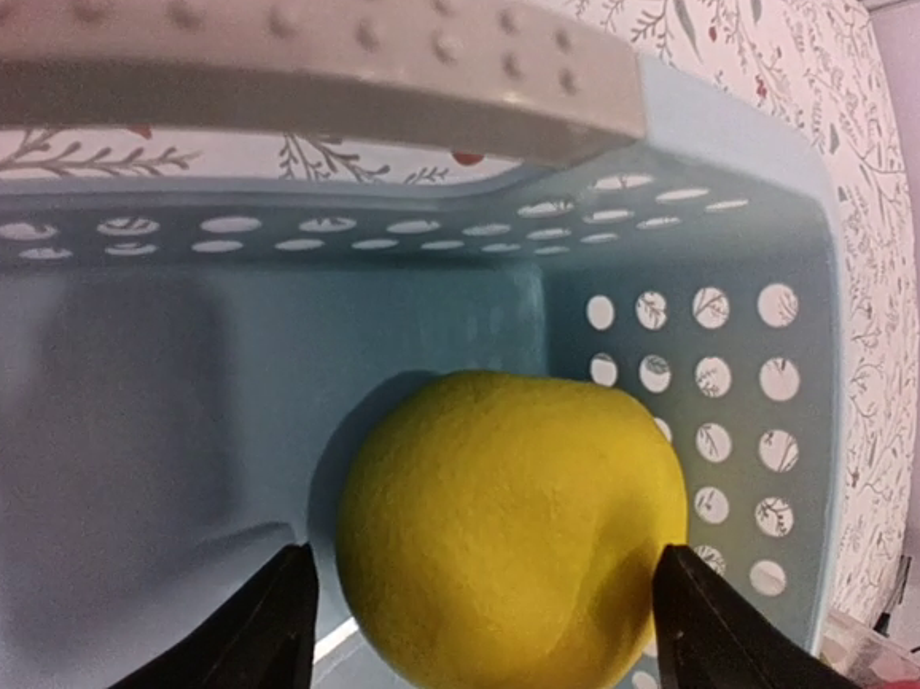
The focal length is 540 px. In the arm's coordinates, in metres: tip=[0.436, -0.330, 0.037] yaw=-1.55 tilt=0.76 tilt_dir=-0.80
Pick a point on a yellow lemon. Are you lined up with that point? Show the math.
Yellow lemon: at (514, 505)
Going straight down, the gripper lands at: (485, 574)
Offset right in the picture ≈ -0.006 m, ignoring height (the point only appears right of the landing spot because of the viewpoint)
Offset up in the picture ≈ 0.019 m
Picture right, in the arm's axes = (cos(yaw), sin(yaw)) = (cos(-1.55), sin(-1.55)) = (0.021, -1.000)
Picture up, in the arm's axes = (-sin(yaw), cos(yaw)) = (1.000, 0.021)
Move = offset right × picture right + offset up × picture up = -0.006 × (0.021, -1.000) + 0.019 × (1.000, 0.021) = (0.019, 0.006) m
Goal = tip + move = (0.436, -0.330) + (0.019, 0.006) = (0.455, -0.324) m
Distance to move = √(0.019² + 0.006²) = 0.01992 m
Lined up (within 0.02 m)? 0.01992 < 0.02, so yes
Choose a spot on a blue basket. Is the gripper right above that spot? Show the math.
Blue basket: at (196, 342)
Going straight down, the gripper lands at: (485, 574)
Offset right in the picture ≈ -0.046 m
Offset up in the picture ≈ 0.043 m
Picture right, in the arm's axes = (cos(yaw), sin(yaw)) = (cos(-1.55), sin(-1.55)) = (0.021, -1.000)
Picture up, in the arm's axes = (-sin(yaw), cos(yaw)) = (1.000, 0.021)
Move = offset right × picture right + offset up × picture up = -0.046 × (0.021, -1.000) + 0.043 × (1.000, 0.021) = (0.042, 0.047) m
Goal = tip + move = (0.436, -0.330) + (0.042, 0.047) = (0.478, -0.283) m
Distance to move = √(0.042² + 0.047²) = 0.063 m
Lined up (within 0.02 m)? 0.063 ≥ 0.02, so no
